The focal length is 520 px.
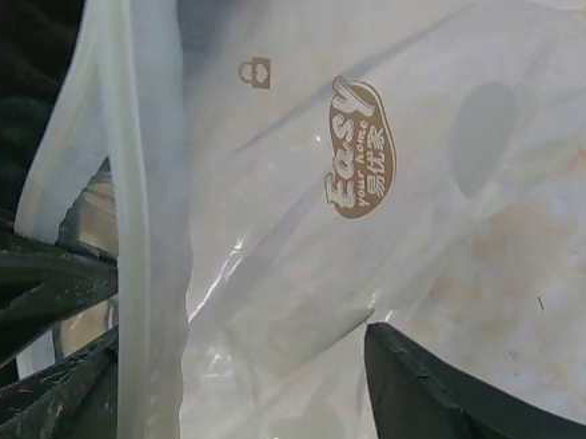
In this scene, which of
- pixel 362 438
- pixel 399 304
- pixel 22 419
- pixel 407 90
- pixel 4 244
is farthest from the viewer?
pixel 407 90

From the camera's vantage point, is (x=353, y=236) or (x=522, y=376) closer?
(x=522, y=376)

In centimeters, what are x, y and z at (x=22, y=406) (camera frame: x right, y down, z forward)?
(-4.5, 3.1, 8.2)

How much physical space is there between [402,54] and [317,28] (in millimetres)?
66

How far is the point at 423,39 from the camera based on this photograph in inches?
14.48

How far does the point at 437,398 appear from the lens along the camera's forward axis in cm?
9.0

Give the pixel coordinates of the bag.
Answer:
(377, 203)

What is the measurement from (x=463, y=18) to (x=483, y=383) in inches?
12.72

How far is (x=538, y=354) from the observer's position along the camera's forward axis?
0.896 ft

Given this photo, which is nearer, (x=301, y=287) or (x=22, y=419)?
(x=22, y=419)

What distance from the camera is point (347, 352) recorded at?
32.0 centimetres

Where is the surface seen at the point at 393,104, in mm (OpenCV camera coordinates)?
(66, -75, 354)

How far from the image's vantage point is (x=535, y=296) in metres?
0.284

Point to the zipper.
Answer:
(142, 270)

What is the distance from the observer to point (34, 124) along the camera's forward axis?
368 millimetres

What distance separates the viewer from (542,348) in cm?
27.3

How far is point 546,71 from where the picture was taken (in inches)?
12.88

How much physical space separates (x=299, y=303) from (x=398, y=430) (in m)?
0.215
